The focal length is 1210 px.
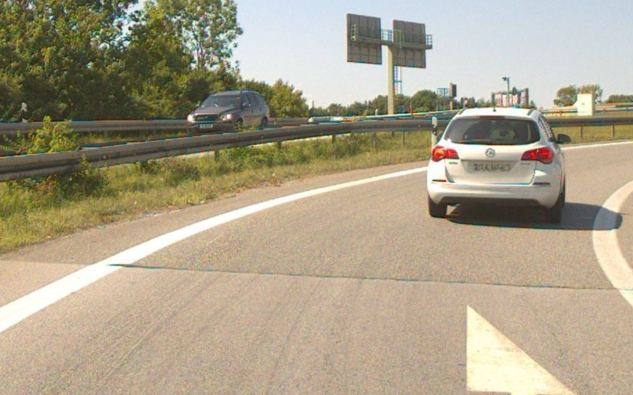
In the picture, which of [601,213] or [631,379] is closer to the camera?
[631,379]

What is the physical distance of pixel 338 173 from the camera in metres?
25.5

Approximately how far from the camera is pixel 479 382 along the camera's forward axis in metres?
6.95

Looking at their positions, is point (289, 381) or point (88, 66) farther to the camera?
point (88, 66)

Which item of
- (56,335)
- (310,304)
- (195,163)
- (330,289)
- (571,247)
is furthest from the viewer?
(195,163)

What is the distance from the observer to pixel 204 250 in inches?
483

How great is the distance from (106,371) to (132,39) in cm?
5114

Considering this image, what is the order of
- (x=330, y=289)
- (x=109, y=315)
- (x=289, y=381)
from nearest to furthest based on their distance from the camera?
(x=289, y=381), (x=109, y=315), (x=330, y=289)

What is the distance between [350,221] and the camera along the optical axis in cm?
1566

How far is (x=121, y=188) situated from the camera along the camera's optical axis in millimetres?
18638

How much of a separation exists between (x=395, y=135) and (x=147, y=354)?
31.3 metres

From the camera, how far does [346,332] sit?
827 centimetres

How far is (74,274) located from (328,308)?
239 centimetres

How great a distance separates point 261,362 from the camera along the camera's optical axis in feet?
23.7

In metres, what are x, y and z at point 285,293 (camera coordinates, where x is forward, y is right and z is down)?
(9.76, -0.25, 0.73)

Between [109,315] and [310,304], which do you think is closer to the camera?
[109,315]

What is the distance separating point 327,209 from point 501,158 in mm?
2966

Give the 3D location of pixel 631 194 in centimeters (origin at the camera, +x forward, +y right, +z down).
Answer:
(2190, 557, -7)

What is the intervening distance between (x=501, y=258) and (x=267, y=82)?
5985cm

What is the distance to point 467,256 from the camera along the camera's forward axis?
1259 cm

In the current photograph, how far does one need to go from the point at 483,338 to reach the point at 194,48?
183 ft

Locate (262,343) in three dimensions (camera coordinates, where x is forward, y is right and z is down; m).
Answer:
(7.84, -0.35, 0.89)

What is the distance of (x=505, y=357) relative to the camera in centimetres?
765
